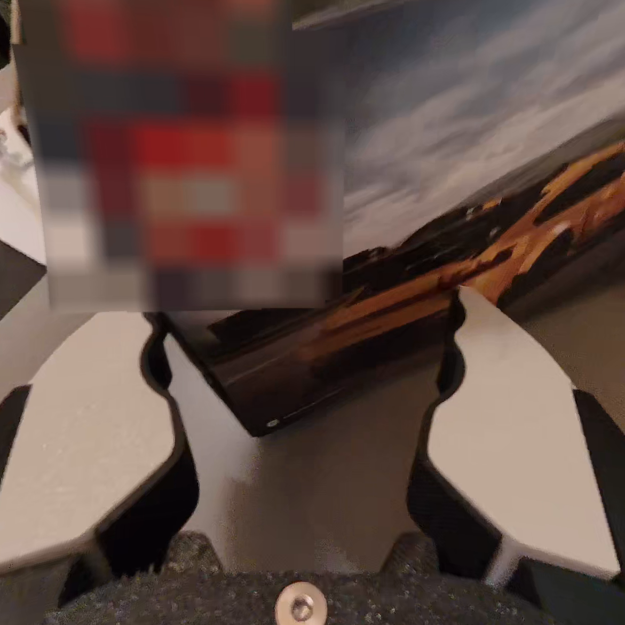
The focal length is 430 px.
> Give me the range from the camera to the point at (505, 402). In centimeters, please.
8.3 cm
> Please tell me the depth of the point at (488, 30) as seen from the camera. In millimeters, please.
75 mm
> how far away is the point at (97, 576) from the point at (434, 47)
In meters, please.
0.098 m
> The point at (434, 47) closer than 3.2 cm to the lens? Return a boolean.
false
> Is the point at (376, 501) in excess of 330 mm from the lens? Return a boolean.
false
